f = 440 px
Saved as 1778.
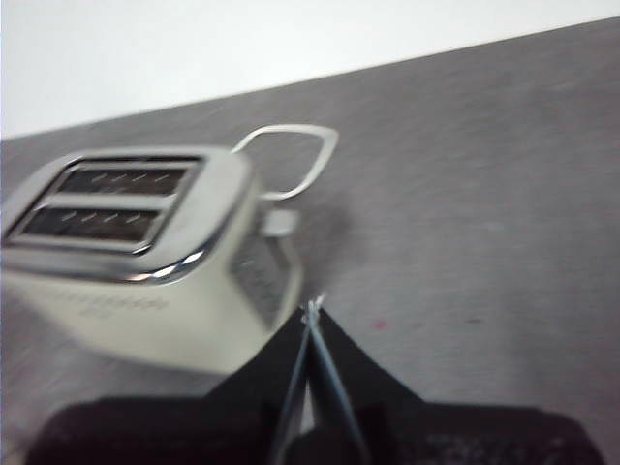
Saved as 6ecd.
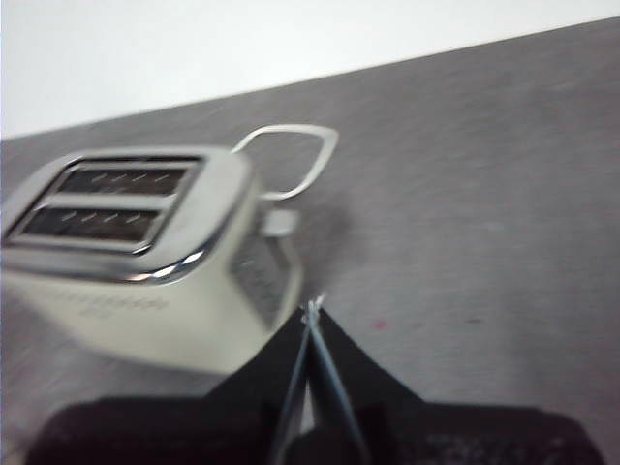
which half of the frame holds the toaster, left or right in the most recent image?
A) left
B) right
A
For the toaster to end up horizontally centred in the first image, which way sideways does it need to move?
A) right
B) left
A
